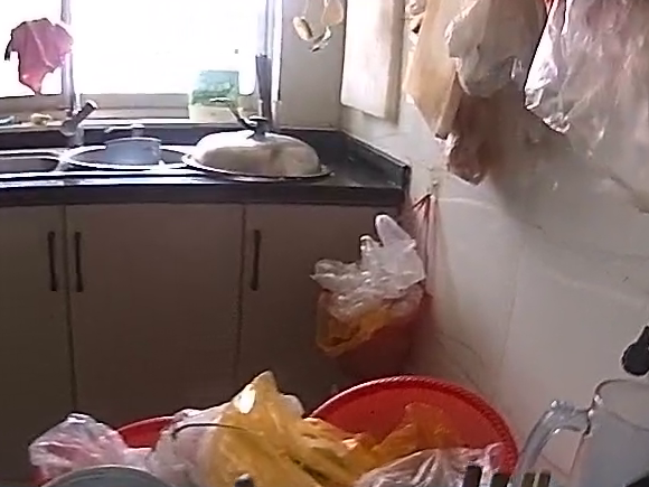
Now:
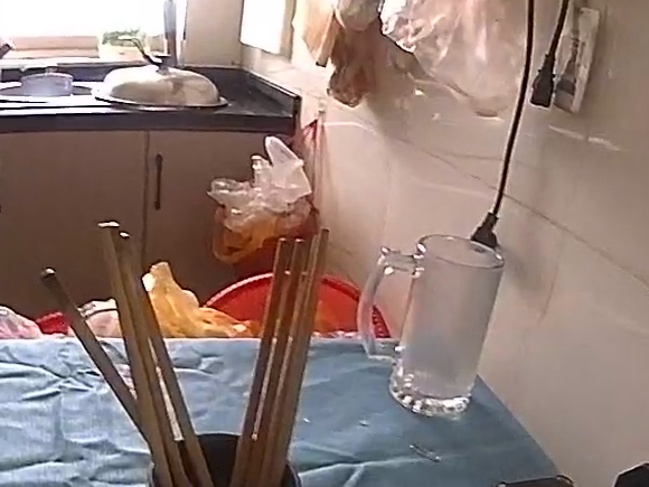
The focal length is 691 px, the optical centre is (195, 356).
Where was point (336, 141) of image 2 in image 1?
[452, 220]
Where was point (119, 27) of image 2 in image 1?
[209, 85]
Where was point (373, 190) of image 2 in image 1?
[497, 280]
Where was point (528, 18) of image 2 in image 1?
out of view
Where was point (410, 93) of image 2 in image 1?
[541, 172]
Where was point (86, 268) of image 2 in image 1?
[177, 359]
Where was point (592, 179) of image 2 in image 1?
out of view
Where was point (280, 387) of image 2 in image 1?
out of view
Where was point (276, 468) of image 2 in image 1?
out of view
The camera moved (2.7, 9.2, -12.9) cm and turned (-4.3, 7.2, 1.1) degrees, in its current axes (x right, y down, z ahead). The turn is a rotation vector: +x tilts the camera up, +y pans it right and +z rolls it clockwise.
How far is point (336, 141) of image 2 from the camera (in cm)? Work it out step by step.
Same point in image 1: (452, 220)
Lens distortion: too large to triangulate
Depth ≈ 132.0 cm
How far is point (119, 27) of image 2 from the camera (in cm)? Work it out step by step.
Same point in image 1: (209, 85)
Lens distortion: too large to triangulate
Depth ≈ 196.0 cm
